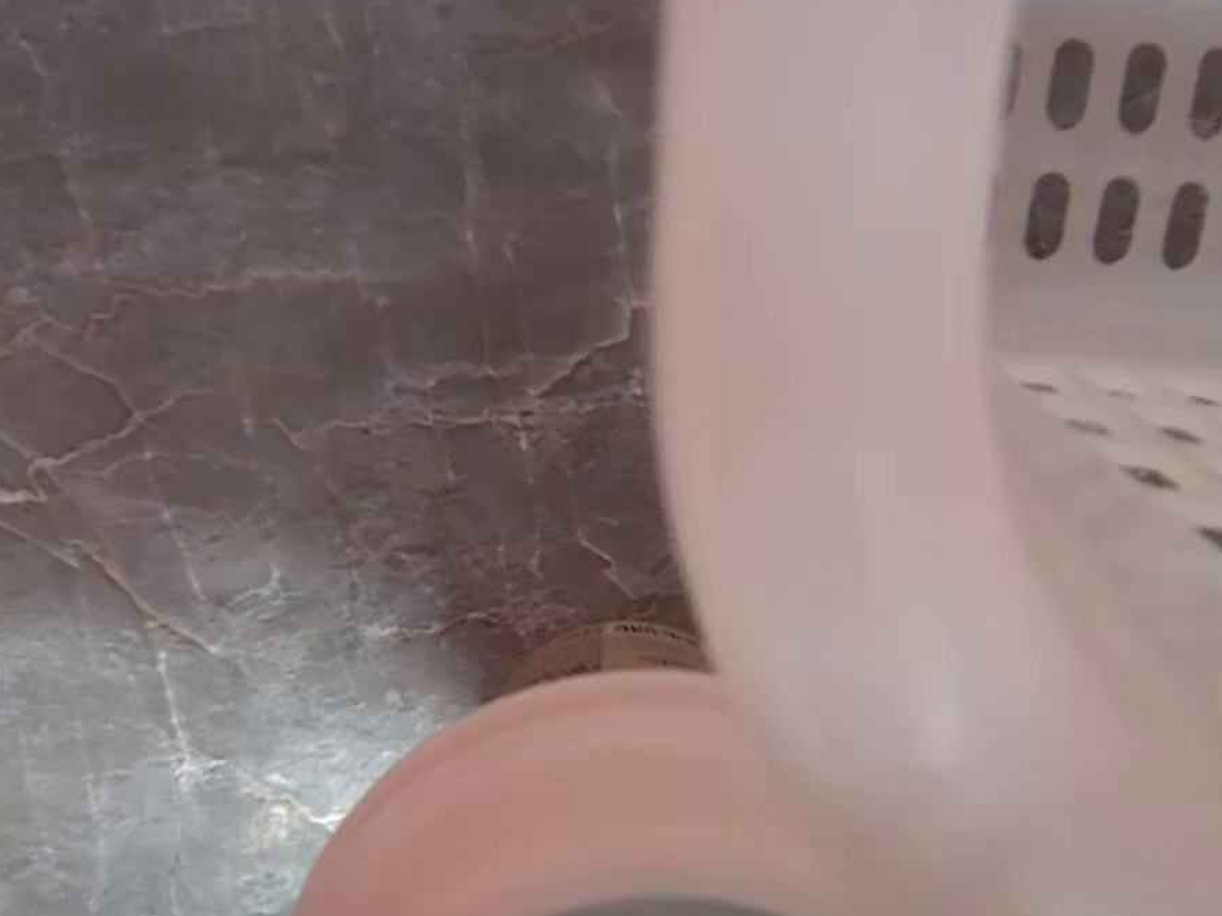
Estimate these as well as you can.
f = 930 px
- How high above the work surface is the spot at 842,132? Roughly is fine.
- 11 cm.
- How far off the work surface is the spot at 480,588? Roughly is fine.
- 0 cm.
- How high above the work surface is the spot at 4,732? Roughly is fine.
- 0 cm.
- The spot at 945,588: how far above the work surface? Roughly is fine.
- 11 cm.
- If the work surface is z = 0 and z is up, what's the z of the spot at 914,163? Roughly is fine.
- 11 cm.
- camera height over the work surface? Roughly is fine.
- 14 cm.
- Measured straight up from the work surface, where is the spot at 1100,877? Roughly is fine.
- 11 cm.
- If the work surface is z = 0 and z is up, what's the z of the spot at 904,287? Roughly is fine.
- 11 cm.
